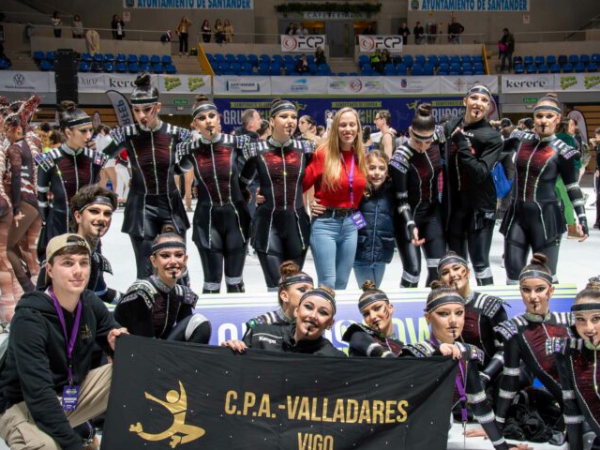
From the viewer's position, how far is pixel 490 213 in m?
6.39

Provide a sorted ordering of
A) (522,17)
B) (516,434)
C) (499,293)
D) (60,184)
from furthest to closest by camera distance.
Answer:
(522,17)
(60,184)
(499,293)
(516,434)

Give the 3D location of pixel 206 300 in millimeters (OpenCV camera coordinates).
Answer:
(-624, 506, 5317)

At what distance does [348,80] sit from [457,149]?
68.6 feet

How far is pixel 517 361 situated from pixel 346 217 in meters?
2.17

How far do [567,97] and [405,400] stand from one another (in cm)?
2543

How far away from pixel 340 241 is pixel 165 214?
141 cm

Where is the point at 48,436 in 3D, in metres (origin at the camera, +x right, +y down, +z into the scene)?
(-1.16, 0.97, 3.66)

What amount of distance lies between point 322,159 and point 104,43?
912 inches

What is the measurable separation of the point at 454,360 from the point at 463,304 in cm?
55

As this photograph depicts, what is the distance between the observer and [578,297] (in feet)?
13.1

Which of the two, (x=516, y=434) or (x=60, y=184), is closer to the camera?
(x=516, y=434)

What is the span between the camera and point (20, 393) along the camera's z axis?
3798 millimetres

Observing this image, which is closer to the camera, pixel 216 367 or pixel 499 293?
pixel 216 367

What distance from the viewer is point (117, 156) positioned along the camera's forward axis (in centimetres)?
668

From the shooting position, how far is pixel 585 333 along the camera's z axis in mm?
3947

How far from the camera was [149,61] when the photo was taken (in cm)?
2680

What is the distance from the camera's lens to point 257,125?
969 centimetres

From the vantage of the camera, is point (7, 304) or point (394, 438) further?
point (7, 304)

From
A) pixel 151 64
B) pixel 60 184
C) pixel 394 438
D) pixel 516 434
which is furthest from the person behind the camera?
pixel 151 64

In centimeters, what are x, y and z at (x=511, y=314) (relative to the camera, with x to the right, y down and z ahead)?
(146, 62, 545)

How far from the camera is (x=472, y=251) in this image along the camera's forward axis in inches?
257

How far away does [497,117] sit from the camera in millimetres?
25121
